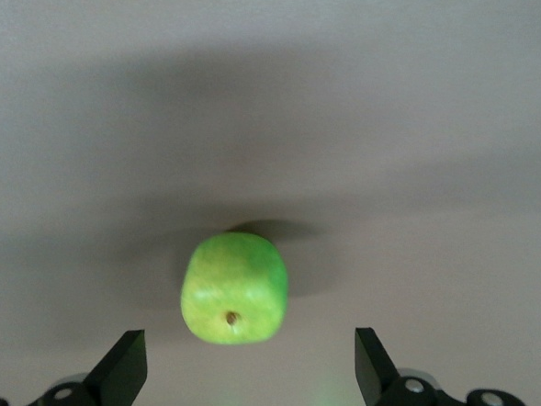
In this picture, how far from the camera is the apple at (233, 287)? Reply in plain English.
The depth is 0.233 m.

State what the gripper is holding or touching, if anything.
nothing

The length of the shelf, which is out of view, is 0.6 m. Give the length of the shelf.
The shelf is 0.6 m long.

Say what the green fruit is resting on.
a plain greyish surface

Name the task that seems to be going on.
reaching to pick up an apple

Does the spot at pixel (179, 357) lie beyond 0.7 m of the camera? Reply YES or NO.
NO.

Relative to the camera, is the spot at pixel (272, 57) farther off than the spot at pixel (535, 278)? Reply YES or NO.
NO.

